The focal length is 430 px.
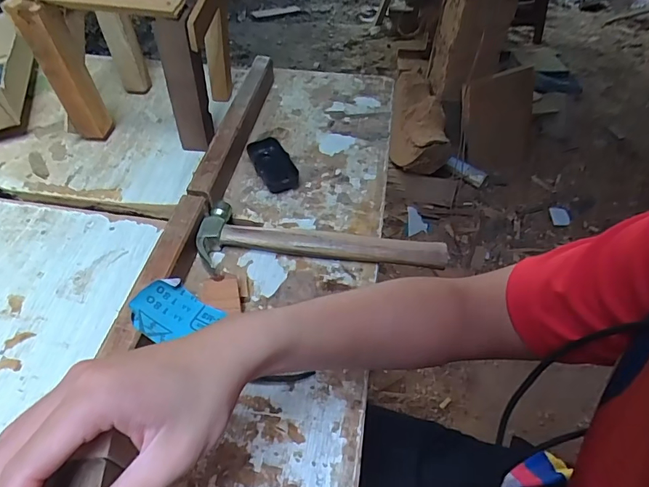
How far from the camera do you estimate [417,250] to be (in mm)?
543

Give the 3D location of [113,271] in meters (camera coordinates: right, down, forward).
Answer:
(-0.273, 0.036, 0.546)

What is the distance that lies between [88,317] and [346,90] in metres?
0.614

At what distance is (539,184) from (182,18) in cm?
161.3

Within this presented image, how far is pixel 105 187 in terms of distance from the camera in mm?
661

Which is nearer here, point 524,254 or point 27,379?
point 27,379

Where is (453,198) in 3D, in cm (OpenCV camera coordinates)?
(49.1, -17.5, 169.0)

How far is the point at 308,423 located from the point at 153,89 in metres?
0.751

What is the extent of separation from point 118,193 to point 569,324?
23.85 inches

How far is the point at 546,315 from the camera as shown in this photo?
344mm

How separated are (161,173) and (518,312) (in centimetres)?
55.5

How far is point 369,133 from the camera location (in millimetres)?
750

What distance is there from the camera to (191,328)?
452mm

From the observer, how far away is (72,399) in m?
0.204

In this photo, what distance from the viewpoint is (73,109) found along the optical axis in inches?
26.94

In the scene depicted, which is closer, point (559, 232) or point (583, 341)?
point (583, 341)

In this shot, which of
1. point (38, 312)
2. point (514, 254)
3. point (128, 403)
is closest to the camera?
point (128, 403)

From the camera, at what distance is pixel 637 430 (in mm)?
318

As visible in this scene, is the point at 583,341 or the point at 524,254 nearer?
the point at 583,341

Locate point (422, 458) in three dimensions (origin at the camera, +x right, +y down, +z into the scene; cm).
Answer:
(12.2, 27.0, 55.1)

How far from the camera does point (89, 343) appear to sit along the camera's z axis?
1.571ft

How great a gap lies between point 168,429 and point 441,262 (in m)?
0.392

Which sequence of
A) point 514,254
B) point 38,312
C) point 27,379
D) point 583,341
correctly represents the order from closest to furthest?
point 583,341
point 27,379
point 38,312
point 514,254
